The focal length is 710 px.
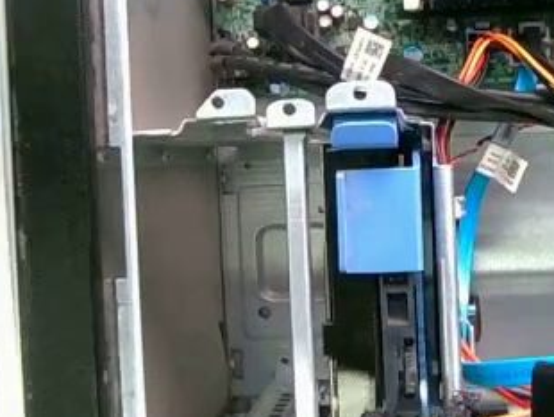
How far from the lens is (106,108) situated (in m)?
0.177

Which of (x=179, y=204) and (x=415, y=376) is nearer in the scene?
(x=415, y=376)

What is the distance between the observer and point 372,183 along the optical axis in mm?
175

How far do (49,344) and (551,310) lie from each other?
23.0cm

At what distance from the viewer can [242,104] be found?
179mm

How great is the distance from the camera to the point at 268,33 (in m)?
0.276

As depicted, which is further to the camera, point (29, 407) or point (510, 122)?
point (510, 122)

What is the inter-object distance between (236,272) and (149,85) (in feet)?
0.401

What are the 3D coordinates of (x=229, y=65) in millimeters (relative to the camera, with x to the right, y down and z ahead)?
(-18, -57, 283)

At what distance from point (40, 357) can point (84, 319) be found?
0.014 metres

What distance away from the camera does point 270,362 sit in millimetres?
342

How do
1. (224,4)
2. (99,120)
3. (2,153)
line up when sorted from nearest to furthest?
(99,120), (224,4), (2,153)

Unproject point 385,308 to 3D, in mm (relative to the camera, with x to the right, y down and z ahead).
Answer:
(28, 26, 182)

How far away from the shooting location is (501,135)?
0.265 metres

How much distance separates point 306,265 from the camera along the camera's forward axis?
182 mm

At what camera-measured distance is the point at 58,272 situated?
0.575 ft

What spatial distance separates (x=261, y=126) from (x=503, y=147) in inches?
4.75
